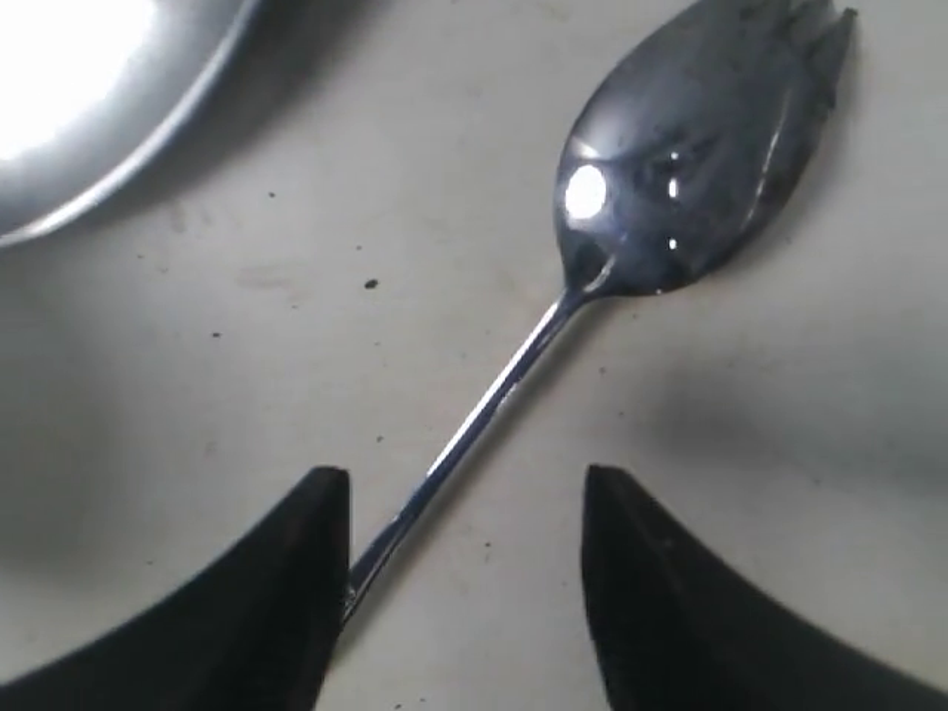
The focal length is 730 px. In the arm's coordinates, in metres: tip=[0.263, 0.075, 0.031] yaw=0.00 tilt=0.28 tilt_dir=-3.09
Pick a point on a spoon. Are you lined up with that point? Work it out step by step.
Spoon: at (689, 147)
Spot straight below the gripper: (525, 396)
Error right in the picture ≈ 0.028 m
Error up in the picture ≈ 0.057 m
Picture right, in the arm's axes = (cos(yaw), sin(yaw)) = (cos(0.00), sin(0.00)) = (1.000, 0.000)
Picture up, in the arm's axes = (-sin(yaw), cos(yaw)) = (0.000, 1.000)
Move = error right · picture right + error up · picture up = 0.028 · (1.000, 0.000) + 0.057 · (0.000, 1.000) = (0.028, 0.057) m
New position = tip + move = (0.263, 0.075) + (0.028, 0.057) = (0.291, 0.132) m
Distance to move = √(0.028² + 0.057²) = 0.064 m
Lined up (within 0.02 m)? 0.064 ≥ 0.02, so no
